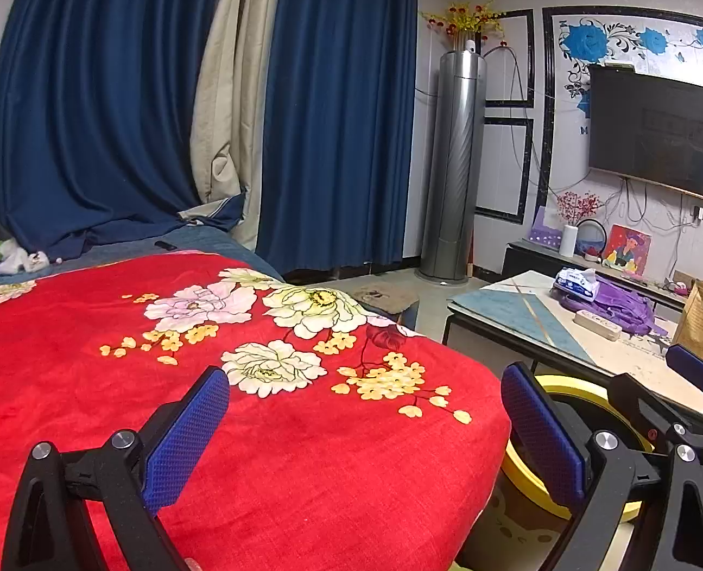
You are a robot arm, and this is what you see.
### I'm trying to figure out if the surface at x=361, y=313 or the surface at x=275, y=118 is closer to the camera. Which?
surface at x=361, y=313

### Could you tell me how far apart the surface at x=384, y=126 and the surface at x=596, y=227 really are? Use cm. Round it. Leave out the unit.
160

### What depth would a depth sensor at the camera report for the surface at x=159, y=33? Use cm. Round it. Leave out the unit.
110

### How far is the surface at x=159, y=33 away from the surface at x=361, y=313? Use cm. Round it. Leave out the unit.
175

